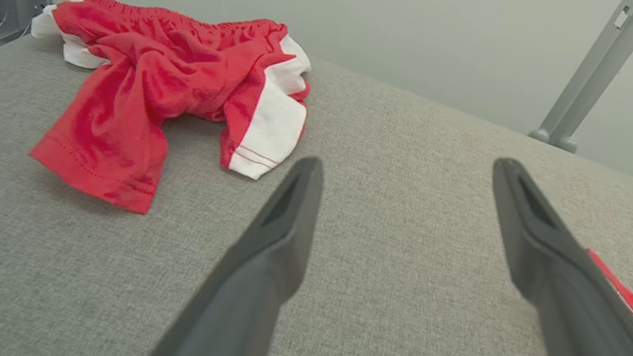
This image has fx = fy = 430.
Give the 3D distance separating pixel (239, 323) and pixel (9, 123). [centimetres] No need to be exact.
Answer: My estimate is 30 cm.
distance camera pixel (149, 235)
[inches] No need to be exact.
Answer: Depth: 10 in.
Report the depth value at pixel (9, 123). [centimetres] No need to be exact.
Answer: Its depth is about 30 cm.
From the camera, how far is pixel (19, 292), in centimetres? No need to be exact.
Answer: Maybe 23 cm.
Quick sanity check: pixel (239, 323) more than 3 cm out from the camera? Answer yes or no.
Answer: Yes.
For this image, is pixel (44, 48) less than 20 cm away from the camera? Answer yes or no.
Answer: No.
